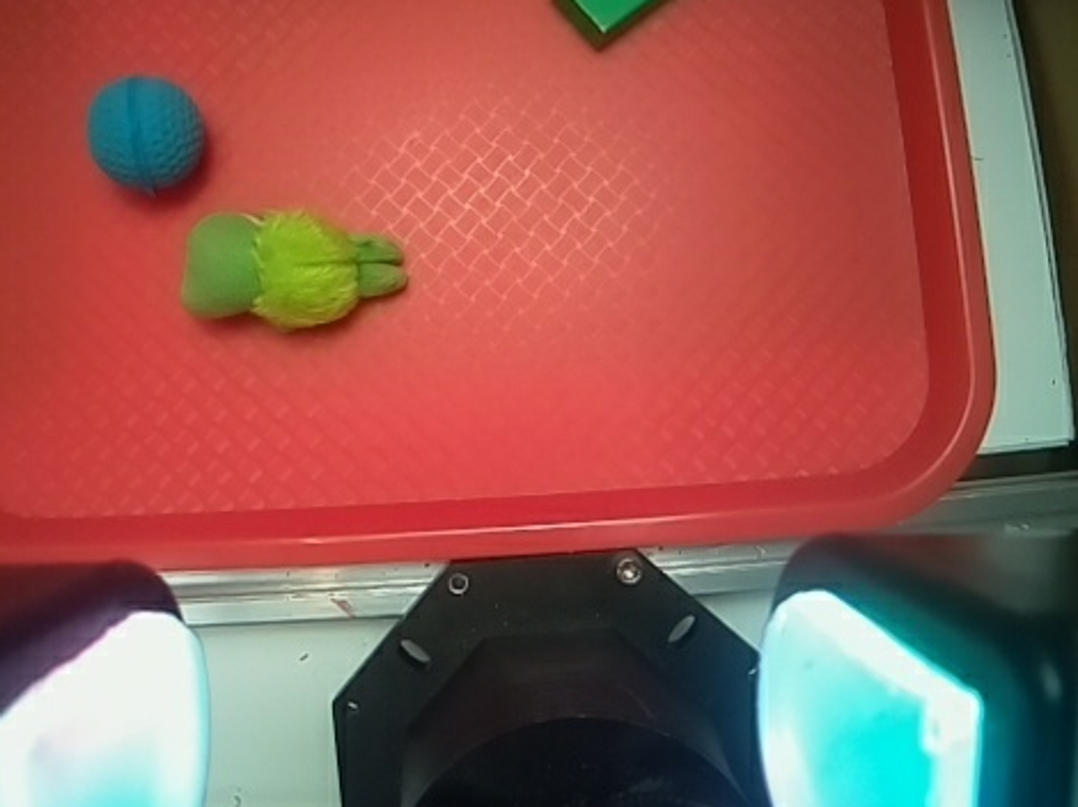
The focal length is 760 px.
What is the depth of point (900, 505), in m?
0.261
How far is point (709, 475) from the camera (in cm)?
27.6
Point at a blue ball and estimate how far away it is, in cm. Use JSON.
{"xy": [143, 118], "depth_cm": 25.5}
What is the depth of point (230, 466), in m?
0.282
